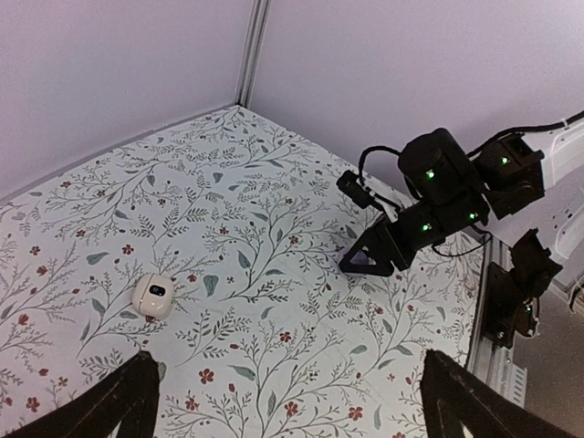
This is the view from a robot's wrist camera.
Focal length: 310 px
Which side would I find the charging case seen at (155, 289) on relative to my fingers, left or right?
Left.

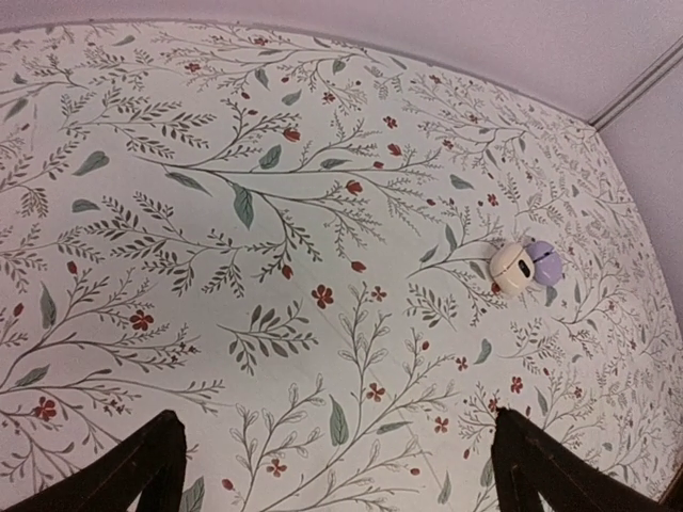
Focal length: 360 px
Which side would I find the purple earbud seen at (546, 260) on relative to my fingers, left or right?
Right.

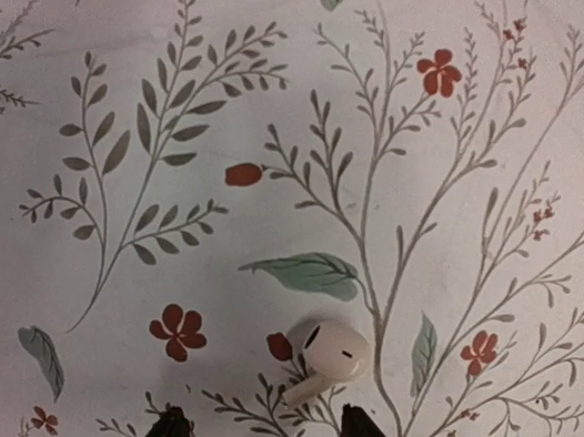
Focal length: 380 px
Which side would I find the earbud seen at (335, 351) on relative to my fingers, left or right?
Right.

